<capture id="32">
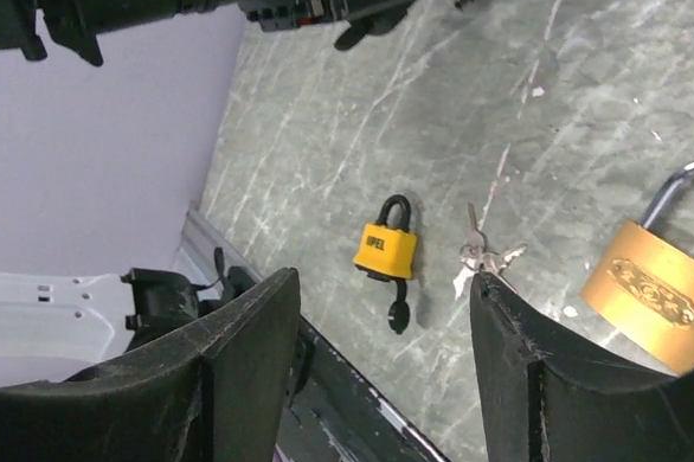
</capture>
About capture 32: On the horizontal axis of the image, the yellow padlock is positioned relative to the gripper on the right.
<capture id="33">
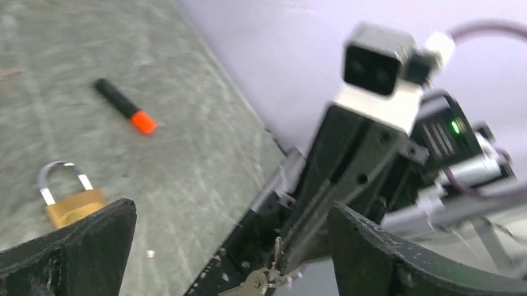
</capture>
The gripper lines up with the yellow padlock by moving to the left.
